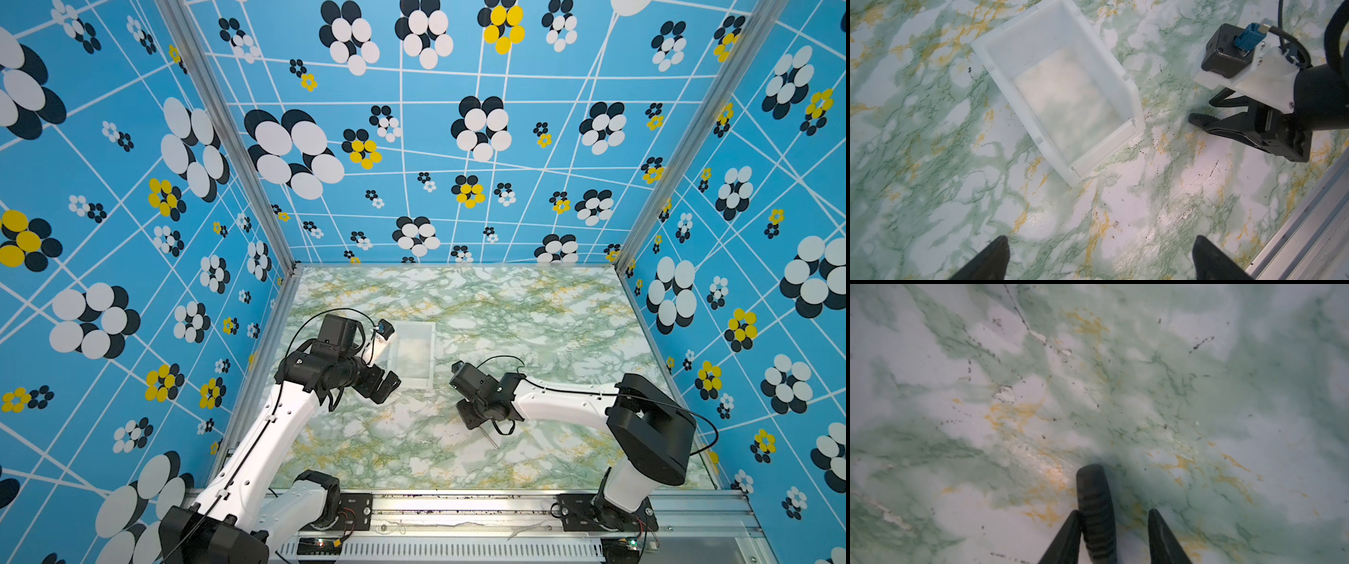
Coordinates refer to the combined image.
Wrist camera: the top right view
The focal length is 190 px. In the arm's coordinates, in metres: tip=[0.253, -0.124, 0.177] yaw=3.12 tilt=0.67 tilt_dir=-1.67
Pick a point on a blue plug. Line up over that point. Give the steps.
Blue plug: at (1243, 40)
Spot straight below the gripper: (1088, 204)
Gap right in the image ≈ 0.122 m
Gap up in the image ≈ 0.134 m
Image right, in the arm's axes = (cos(yaw), sin(yaw)) = (cos(3.12), sin(3.12)) = (-1.000, 0.022)
Image up, in the arm's axes = (-sin(yaw), cos(yaw)) = (-0.022, -1.000)
Move = gap right * image right + gap up * image up = 0.122 * (-1.000, 0.022) + 0.134 * (-0.022, -1.000) = (-0.125, -0.131) m
New position = tip + move = (0.253, -0.124) + (-0.125, -0.131) = (0.128, -0.255) m
Length of the move = sqrt((-0.125)^2 + (-0.131)^2) = 0.181 m
Lined up to begin with (within 0.02 m)? 0.181 >= 0.02, so no
